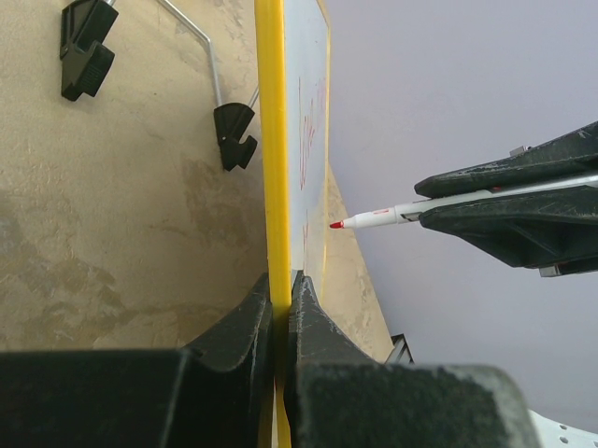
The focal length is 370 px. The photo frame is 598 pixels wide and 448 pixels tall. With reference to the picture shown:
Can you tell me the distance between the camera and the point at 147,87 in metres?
0.296

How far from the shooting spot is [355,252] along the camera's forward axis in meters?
0.613

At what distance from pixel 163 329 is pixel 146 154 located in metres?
0.128

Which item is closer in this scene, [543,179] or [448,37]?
[543,179]

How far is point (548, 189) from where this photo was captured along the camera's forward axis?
17.0 cm

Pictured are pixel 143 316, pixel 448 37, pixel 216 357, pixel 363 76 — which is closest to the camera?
pixel 216 357

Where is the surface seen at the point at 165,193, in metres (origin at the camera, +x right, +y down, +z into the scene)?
(-0.105, -0.025, 0.273)

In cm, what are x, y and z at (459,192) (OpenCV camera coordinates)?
(7.6, -1.7, 17.9)

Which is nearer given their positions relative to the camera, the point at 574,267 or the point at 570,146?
the point at 570,146

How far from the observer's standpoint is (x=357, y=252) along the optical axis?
0.623 m

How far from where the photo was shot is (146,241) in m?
0.242

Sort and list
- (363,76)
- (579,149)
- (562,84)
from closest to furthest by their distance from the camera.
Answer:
(579,149), (562,84), (363,76)

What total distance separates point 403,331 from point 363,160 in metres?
0.322

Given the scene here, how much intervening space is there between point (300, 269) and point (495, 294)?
564mm

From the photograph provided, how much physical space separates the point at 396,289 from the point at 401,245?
0.082 metres

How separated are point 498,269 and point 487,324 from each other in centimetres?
9.5

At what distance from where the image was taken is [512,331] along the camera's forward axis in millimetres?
587

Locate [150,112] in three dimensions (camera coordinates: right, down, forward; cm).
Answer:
(-12.3, -9.2, 28.9)

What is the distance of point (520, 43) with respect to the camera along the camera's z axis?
55.5cm

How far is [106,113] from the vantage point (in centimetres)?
25.0

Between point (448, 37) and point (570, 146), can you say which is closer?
point (570, 146)

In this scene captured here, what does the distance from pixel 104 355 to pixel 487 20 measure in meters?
0.707

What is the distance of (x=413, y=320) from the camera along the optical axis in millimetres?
652
